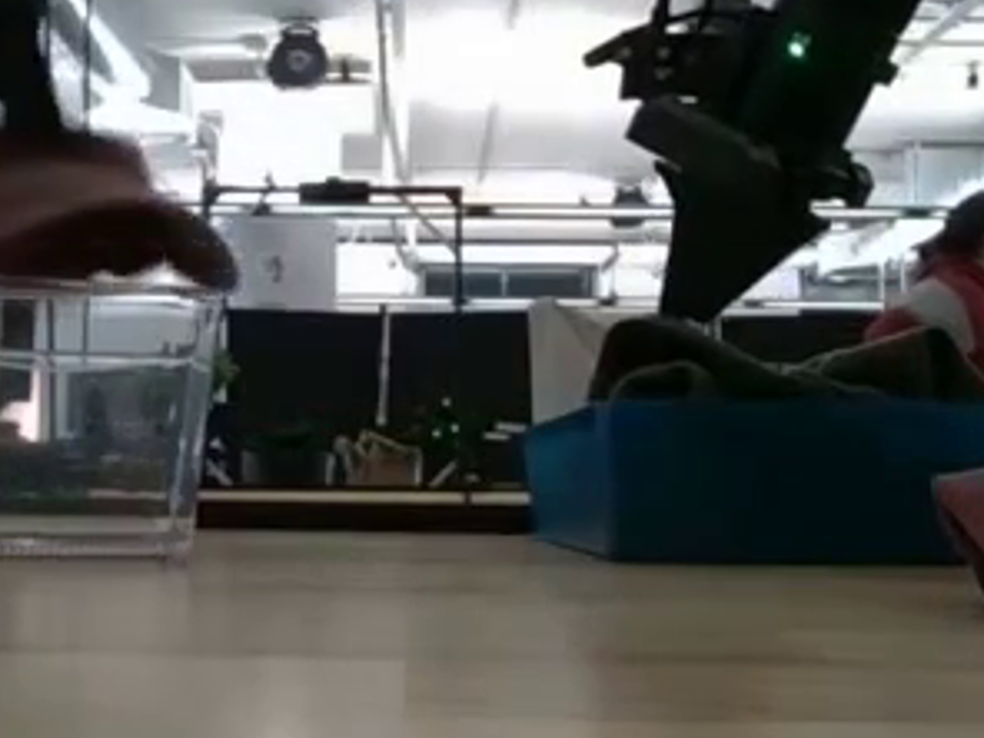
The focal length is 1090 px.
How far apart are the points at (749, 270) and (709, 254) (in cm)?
4.9
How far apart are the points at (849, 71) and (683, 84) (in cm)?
7.2
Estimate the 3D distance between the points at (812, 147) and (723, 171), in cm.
7.2
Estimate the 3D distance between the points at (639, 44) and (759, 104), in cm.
6.0
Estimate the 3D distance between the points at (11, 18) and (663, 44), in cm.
28.6
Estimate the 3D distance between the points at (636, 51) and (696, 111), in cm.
7.6
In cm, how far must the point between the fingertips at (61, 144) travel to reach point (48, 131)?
1.2
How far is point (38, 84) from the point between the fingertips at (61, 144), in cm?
3.3
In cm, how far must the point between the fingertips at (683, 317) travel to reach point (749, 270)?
3.9
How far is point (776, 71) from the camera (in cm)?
47.1
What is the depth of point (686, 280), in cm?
50.5
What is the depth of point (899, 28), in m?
0.463
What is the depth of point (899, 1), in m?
0.454
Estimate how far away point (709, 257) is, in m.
0.494
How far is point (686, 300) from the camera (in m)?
0.509
